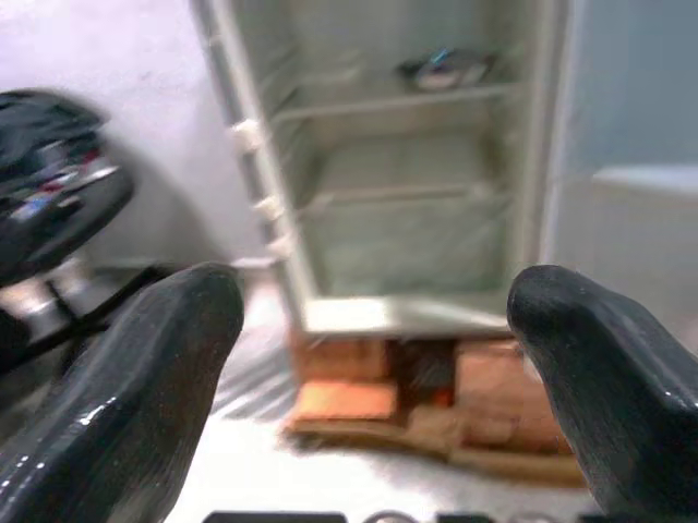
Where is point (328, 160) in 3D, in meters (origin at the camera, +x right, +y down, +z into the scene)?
(-0.044, -0.198, 0.902)

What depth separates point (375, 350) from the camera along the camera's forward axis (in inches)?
35.57

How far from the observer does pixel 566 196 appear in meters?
0.49

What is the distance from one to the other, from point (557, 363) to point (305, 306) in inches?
31.16

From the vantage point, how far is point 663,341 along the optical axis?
0.07m

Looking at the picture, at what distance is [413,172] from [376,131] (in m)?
0.18

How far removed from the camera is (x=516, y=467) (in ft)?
2.63

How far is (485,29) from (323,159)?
39.1cm

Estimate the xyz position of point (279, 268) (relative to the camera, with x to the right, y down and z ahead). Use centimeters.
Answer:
(-12.6, 1.9, 78.6)

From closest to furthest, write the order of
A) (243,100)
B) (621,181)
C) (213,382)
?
1. (213,382)
2. (621,181)
3. (243,100)

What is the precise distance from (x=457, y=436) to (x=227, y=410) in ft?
1.74

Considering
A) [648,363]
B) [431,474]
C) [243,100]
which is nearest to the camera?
[648,363]

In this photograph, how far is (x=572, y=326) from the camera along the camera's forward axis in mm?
78

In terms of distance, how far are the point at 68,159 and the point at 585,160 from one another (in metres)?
1.06

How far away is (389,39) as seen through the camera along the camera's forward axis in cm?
85.1

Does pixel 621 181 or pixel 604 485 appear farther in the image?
pixel 621 181

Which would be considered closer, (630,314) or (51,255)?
(630,314)

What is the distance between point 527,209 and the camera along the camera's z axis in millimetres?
669

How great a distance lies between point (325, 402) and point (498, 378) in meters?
0.36

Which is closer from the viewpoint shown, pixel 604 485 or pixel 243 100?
pixel 604 485

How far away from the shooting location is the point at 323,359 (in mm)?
933

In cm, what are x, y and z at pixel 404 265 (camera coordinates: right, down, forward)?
(10.4, 1.5, 86.1)

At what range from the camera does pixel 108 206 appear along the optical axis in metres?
0.99
